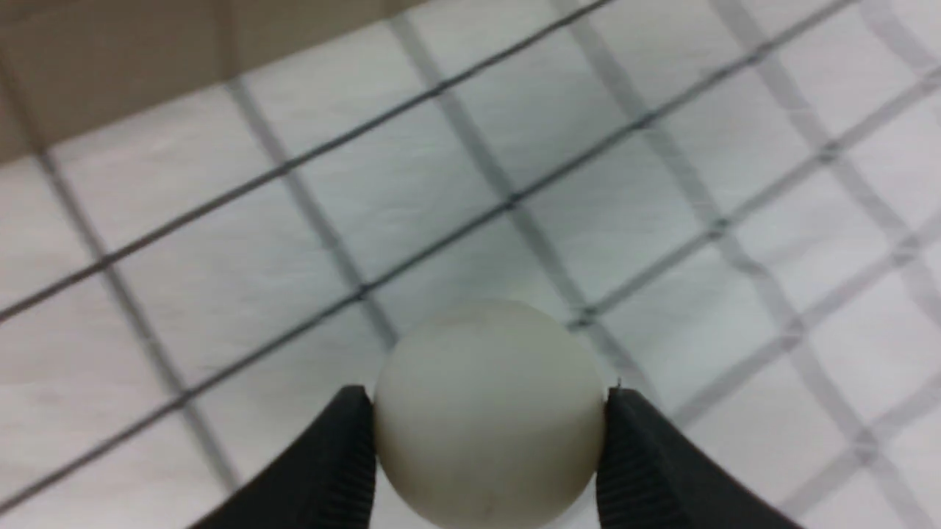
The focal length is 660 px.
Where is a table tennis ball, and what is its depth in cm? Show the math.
Position in the image: (491, 388)
Endpoints: (375, 415), (603, 415)
Span in pixels = 603 - 375 = 228 px
Physical span ≈ 3.9 cm
Depth = focal length * physical span / span in pixels = 660 * 3.9 / 228 = 11.3 cm
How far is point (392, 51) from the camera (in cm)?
19.8
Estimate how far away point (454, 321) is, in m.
0.12
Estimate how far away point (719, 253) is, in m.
0.20
